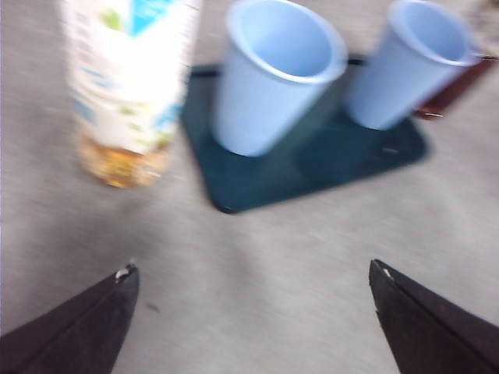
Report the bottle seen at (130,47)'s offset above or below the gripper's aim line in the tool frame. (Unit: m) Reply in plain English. The up/down offset of the bottle seen at (130,47) from the tool axis, in the tool frame, is 0.074 m up.
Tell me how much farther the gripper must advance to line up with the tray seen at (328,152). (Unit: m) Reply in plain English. Along the tool axis, the tray seen at (328,152) sits beyond the tool tip by 0.245 m.
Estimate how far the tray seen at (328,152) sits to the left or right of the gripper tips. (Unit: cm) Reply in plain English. Lining my fingers up with the tray seen at (328,152) takes a sideways move of 7.3 cm to the right.
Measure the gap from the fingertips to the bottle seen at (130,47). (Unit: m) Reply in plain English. The gap between the jaw tips and the bottle seen at (130,47) is about 0.124 m.
